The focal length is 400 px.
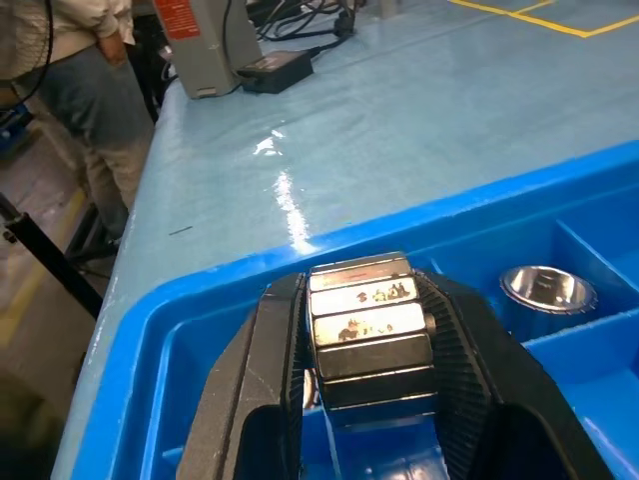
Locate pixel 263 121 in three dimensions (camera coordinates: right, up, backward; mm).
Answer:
(-59, 133, -442)

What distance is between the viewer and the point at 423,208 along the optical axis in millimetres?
170

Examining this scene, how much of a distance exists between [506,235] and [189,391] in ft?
0.498

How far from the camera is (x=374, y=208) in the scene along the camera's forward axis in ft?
0.911

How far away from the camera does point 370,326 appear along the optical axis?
8.1 centimetres

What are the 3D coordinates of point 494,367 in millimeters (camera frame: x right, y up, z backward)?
(29, -20, -63)

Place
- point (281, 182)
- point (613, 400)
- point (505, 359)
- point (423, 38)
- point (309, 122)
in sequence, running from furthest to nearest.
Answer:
point (423, 38), point (309, 122), point (281, 182), point (613, 400), point (505, 359)

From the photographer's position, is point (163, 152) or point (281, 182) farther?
point (163, 152)

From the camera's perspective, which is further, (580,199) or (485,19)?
(485,19)

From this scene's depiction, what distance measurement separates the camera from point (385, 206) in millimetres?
277

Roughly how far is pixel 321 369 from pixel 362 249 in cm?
9.1

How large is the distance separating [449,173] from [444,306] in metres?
0.232

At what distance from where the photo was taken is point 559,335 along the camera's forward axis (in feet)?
0.436

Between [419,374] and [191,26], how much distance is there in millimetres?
525

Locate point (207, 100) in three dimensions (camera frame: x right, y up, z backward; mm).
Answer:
(-150, 193, -544)

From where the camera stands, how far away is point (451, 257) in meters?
0.176

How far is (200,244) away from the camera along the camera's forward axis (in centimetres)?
29.4

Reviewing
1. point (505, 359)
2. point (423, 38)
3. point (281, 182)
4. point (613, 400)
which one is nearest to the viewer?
point (505, 359)

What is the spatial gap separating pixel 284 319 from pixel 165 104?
0.586 meters

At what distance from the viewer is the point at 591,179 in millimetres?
166

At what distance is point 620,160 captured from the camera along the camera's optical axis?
16.6 centimetres

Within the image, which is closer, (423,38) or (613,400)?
(613,400)

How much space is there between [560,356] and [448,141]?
22.2 centimetres
